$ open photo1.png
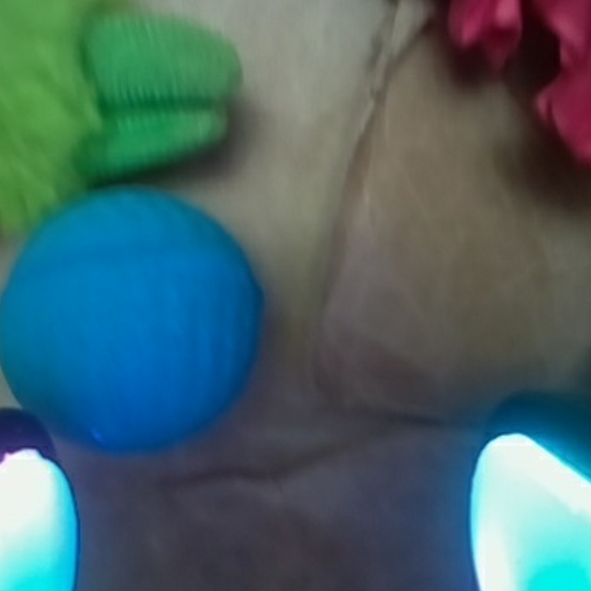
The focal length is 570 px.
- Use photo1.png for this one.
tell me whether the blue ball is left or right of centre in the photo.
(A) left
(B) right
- (A)
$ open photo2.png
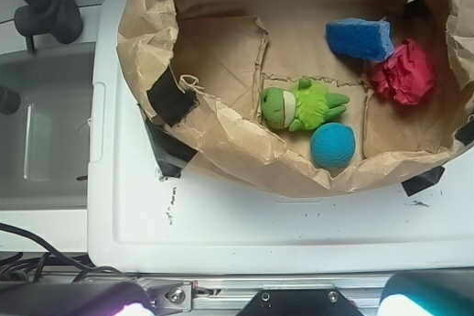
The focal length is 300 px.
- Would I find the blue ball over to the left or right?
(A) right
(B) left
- (A)
